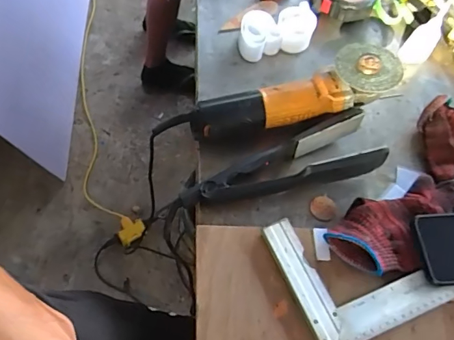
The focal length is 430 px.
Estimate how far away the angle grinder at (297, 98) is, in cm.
60.1
